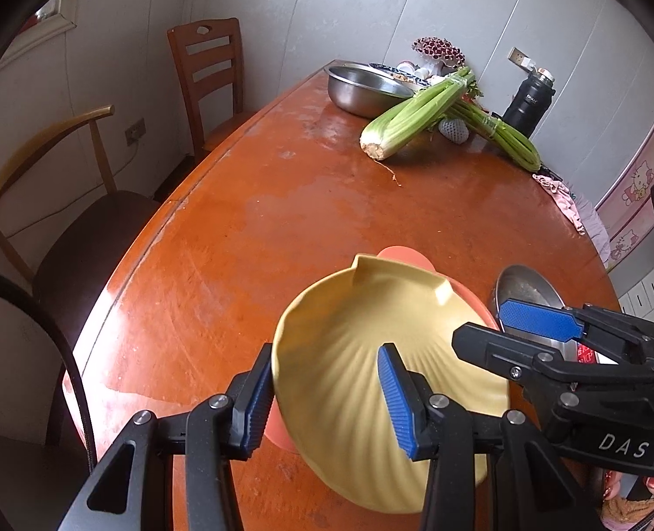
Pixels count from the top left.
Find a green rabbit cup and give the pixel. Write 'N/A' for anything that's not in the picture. N/A
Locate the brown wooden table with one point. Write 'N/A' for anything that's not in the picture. 313,202
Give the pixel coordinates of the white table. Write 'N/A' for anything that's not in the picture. N/A
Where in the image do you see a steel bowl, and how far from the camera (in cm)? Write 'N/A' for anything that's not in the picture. 360,89, 34.3 cm
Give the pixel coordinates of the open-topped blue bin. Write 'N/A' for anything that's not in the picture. N/A
